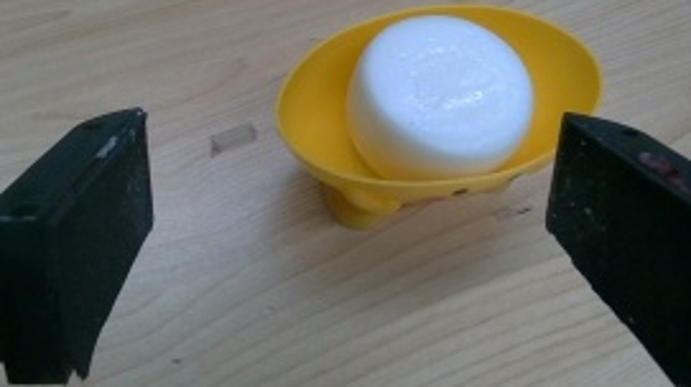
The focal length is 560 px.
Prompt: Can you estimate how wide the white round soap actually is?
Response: Close to 6 centimeters.

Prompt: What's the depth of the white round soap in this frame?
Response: Around 19 centimeters.

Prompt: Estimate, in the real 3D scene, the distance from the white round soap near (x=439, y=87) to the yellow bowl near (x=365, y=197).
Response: 5 centimeters or so.

